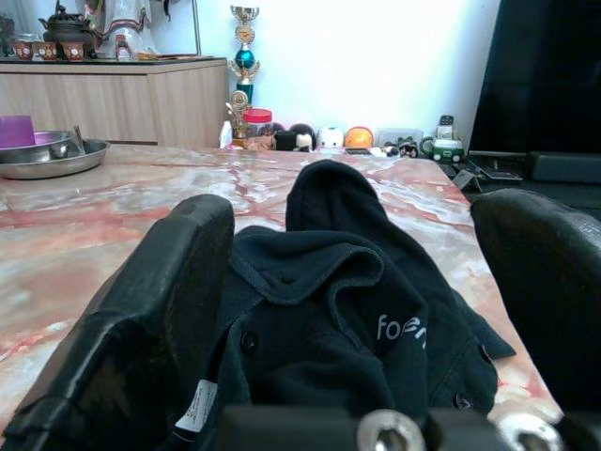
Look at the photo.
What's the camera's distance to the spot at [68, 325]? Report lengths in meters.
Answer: Roughly 0.266 m.
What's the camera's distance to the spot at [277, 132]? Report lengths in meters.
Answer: Roughly 1.408 m.
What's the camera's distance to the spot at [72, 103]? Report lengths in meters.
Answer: Roughly 0.900 m.
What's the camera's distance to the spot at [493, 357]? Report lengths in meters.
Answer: Roughly 0.242 m.
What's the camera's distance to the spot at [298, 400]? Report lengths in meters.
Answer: Roughly 0.154 m.
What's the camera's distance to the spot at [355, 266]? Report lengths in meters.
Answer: Roughly 0.198 m.
